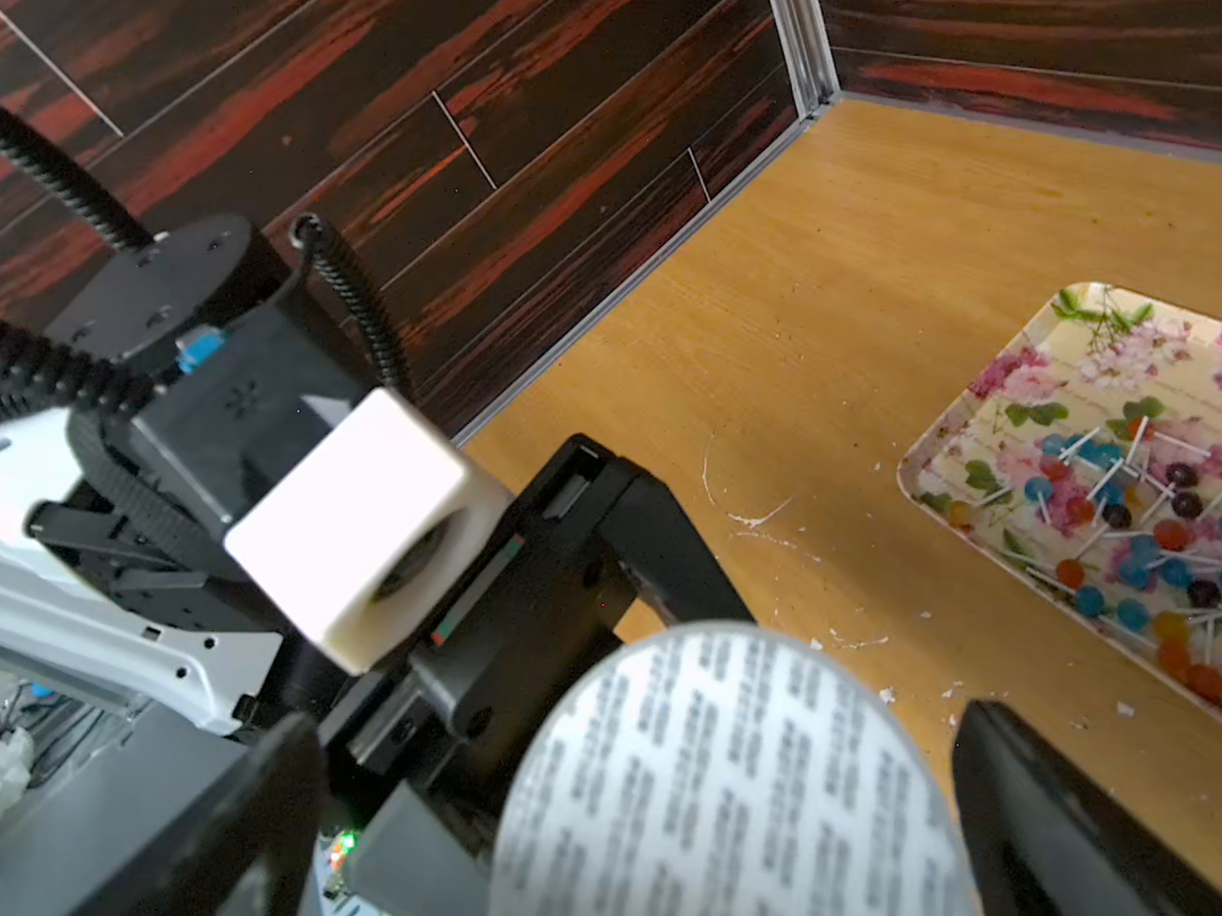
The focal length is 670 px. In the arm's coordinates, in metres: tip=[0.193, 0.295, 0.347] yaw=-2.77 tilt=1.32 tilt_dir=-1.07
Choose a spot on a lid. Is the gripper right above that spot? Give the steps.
Lid: pixel (726, 797)
Spot straight below the gripper: (632, 747)
Gap right in the picture: about 0.016 m
Gap up in the picture: about -0.011 m
Picture right, in the arm's axes = (cos(yaw), sin(yaw)) = (cos(-2.77), sin(-2.77)) = (-0.932, -0.363)
Picture up, in the arm's axes = (-sin(yaw), cos(yaw)) = (0.363, -0.932)
Move = gap right * picture right + gap up * picture up = 0.016 * (-0.932, -0.363) + (-0.011) * (0.363, -0.932) = (-0.019, 0.004) m
Goal = tip + move = (0.193, 0.295) + (-0.019, 0.004) = (0.174, 0.299) m
Distance to move = sqrt((-0.019)^2 + 0.004^2) = 0.019 m
Lined up (within 0.02 m)? 0.019 < 0.02, so yes
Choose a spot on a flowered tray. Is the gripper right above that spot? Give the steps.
Flowered tray: pixel (941, 436)
Spot straight below the gripper: (632, 747)
Gap right in the picture: about 0.091 m
Gap up in the picture: about 0.285 m
Picture right, in the arm's axes = (cos(yaw), sin(yaw)) = (cos(-2.77), sin(-2.77)) = (-0.932, -0.363)
Picture up, in the arm's axes = (-sin(yaw), cos(yaw)) = (0.363, -0.932)
Move = gap right * picture right + gap up * picture up = 0.091 * (-0.932, -0.363) + 0.285 * (0.363, -0.932) = (0.019, -0.299) m
Goal = tip + move = (0.193, 0.295) + (0.019, -0.299) = (0.212, -0.004) m
Distance to move = sqrt(0.019^2 + (-0.299)^2) = 0.300 m
Lined up (within 0.02 m)? 0.300 >= 0.02, so no
